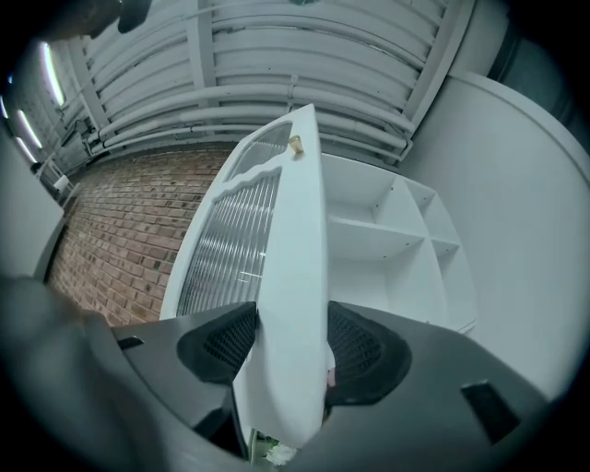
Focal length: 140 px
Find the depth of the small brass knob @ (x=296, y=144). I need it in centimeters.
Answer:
It's about 17.5 cm away.
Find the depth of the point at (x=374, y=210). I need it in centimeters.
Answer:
It's about 66.4 cm away.
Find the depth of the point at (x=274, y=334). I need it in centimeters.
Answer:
It's about 10.3 cm away.
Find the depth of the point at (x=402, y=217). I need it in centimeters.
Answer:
It's about 48.7 cm away.
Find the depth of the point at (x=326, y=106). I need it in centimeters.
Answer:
It's about 89.3 cm away.
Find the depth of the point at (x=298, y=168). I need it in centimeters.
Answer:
It's about 16.6 cm away.
